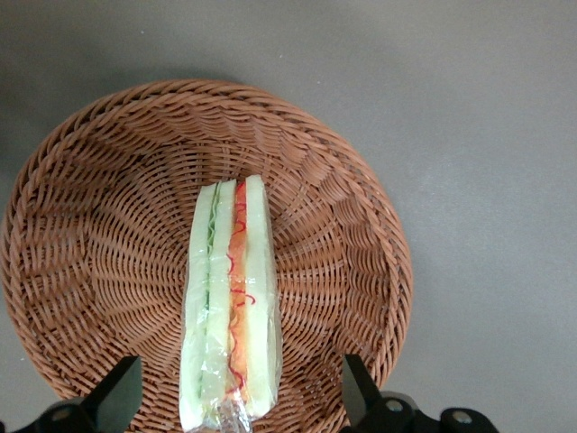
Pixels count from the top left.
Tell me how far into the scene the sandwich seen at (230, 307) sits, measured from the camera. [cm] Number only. 19.9
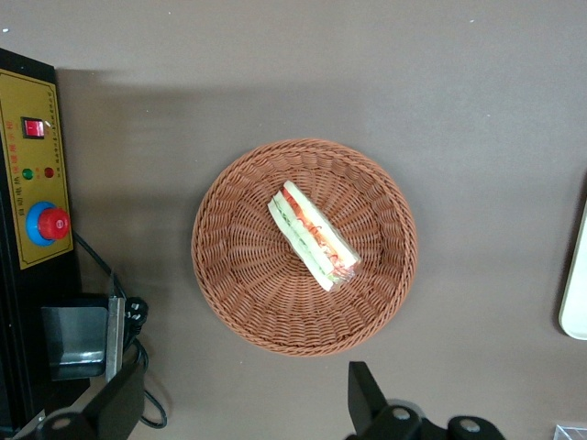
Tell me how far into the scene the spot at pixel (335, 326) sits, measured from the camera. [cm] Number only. 50.4
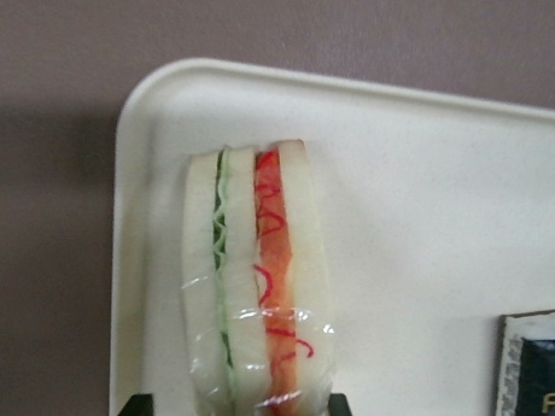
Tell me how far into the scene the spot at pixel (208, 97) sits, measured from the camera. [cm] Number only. 19.9
